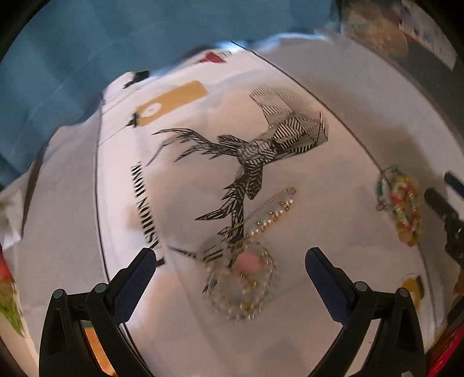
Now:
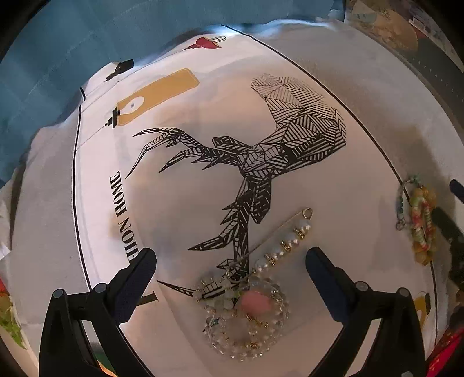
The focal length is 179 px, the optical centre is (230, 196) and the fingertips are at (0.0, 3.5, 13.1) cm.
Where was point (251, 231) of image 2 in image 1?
[246, 205]
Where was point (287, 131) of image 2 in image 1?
[277, 130]
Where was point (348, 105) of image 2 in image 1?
[333, 109]
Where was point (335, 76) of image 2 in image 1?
[326, 84]
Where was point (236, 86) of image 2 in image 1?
[237, 96]
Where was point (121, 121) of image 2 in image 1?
[141, 122]
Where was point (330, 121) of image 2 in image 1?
[315, 123]
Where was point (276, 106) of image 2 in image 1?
[269, 111]
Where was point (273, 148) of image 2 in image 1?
[265, 143]
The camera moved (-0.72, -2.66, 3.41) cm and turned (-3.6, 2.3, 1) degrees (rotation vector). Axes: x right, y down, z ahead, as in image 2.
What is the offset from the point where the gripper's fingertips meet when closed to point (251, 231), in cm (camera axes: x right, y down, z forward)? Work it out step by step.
In image 1: (246, 205)
Lens distortion: small
With the camera's turn undone = (246, 205) rotated by (3.6, -2.3, -1) degrees = (239, 194)
Shift in y = 194 - 231 = -37 px
Pixels from centre = 194 - 196 = -2 px
Depth = (focal length × move down - pixels from centre × move ahead) / shift = (179 × (-2.66) - (-2) × 3.41) / (-37) = (-476.14 - (-6.82)) / (-37) = -469.32 / (-37) = 12.7 cm
Right of the camera = (x - centre x) × depth / focal length = (251 - 230) × 12.7 / 179 = 1.5 cm
Down from the camera = (y - centre y) × depth / focal length = (231 - 196) × 12.7 / 179 = 2.5 cm
Offset = (right, down, depth) - fingertips = (1.5, 2.5, 12.7) - (0.0, 3.5, 13.1) = (1.5, -1.0, -0.4) cm
Would closing now pinch that exact spot? maybe
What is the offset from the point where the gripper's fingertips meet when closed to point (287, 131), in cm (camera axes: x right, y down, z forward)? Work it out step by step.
In image 1: (277, 130)
Lens distortion: small
With the camera's turn undone = (277, 130) rotated by (3.6, -2.3, -1) degrees = (269, 117)
Shift in x = 269 - 287 = -18 px
Pixels from centre = 269 - 230 = 39 px
Depth = (focal length × move right - pixels from centre × move ahead) / shift = (179 × (-0.72) - 39 × 3.41) / (-18) = (-128.88 - 132.99) / (-18) = -261.87 / (-18) = 14.5 cm
Right of the camera ≈ 5.0 cm
Down from the camera ≈ -5.8 cm
Offset = (right, down, depth) - fingertips = (5.0, -5.8, 14.5) - (0.0, 3.5, 13.1) = (5.0, -9.3, 1.4) cm
Would closing now pinch that exact spot? no
